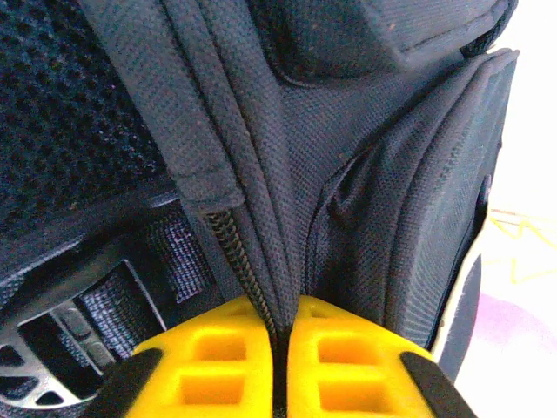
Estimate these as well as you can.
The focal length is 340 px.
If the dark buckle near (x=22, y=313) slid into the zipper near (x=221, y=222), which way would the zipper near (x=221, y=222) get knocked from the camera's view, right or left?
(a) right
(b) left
a
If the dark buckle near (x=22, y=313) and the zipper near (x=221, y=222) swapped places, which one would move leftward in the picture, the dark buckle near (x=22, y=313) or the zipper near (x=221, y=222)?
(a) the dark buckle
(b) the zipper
b
